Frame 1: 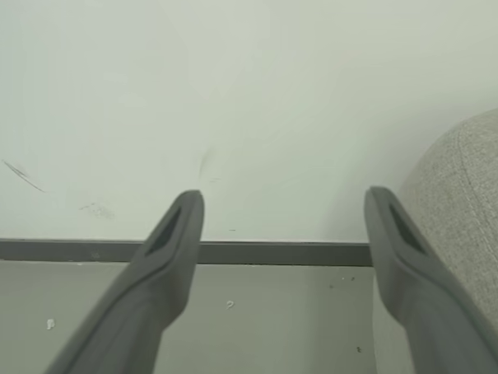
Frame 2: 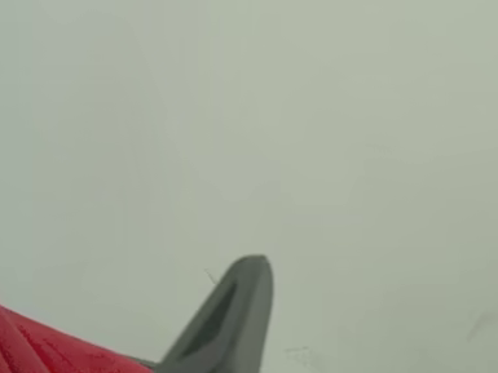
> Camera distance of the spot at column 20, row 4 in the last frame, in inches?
Approx. 23.0 inches.
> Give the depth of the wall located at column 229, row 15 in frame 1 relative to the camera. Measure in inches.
Approx. 14.5 inches.
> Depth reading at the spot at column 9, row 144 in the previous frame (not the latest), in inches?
Approx. 20.0 inches.
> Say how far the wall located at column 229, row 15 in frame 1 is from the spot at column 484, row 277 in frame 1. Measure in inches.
Approx. 11.8 inches.
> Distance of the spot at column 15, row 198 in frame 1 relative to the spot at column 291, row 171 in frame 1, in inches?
Approx. 15.2 inches.
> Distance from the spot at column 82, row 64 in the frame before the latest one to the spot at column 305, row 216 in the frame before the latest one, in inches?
Approx. 12.2 inches.
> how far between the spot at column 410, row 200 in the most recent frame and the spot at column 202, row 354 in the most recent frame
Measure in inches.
Approx. 16.3 inches.
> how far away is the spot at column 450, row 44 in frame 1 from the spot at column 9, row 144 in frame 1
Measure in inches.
Approx. 19.7 inches.
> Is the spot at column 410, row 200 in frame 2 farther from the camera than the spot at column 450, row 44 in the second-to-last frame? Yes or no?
Yes.
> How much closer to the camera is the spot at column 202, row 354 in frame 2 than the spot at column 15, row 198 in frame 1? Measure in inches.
19.1 inches.
